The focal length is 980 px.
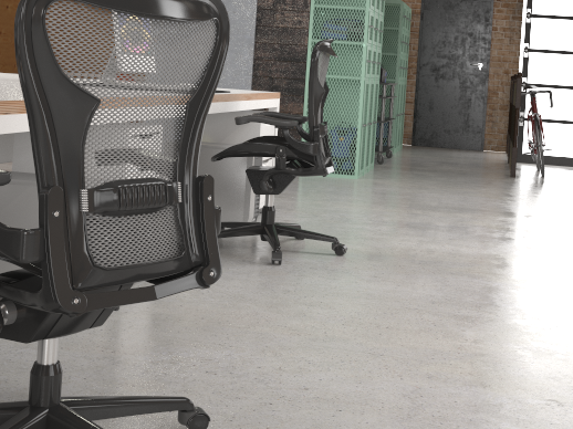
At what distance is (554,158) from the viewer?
518 inches

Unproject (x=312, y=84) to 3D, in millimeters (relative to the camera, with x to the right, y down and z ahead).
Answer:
(122, -618, 4653)

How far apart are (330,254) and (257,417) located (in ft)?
7.81

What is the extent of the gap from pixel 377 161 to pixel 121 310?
22.3 ft

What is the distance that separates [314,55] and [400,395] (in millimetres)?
2143

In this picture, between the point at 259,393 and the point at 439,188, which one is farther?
the point at 439,188

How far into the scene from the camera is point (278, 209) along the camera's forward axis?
651cm

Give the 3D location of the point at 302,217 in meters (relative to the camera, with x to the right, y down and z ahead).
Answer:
(0.10, 0.01, 6.23)

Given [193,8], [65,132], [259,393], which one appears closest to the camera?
[65,132]

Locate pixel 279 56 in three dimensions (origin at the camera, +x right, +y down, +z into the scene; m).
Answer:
(-0.07, -1.40, 8.67)

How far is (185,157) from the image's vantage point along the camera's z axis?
226 centimetres

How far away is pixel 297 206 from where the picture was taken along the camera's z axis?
6.72 metres

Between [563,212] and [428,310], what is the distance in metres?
3.59

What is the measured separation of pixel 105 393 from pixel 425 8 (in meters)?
11.2

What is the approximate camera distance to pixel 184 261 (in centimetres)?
221

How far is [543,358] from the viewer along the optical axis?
333 centimetres

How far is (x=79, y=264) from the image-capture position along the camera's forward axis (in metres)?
2.00

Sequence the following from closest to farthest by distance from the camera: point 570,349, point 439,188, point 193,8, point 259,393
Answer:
point 193,8 → point 259,393 → point 570,349 → point 439,188

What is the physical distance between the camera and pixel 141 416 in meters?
2.64

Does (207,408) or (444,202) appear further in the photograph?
(444,202)

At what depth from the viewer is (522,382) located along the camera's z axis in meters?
3.06

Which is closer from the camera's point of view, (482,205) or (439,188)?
(482,205)

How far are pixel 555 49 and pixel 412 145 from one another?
2.38m
